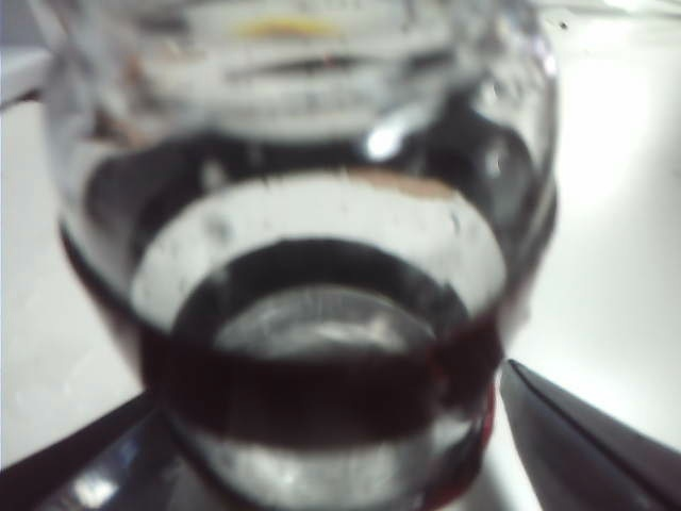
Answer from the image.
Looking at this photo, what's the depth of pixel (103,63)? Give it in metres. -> Looks like 0.285 m.
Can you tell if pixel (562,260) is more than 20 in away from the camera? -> no
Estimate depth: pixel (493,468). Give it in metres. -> Approximately 0.127 m.
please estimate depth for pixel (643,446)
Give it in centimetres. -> It's about 9.1 cm away.
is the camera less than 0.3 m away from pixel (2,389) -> yes
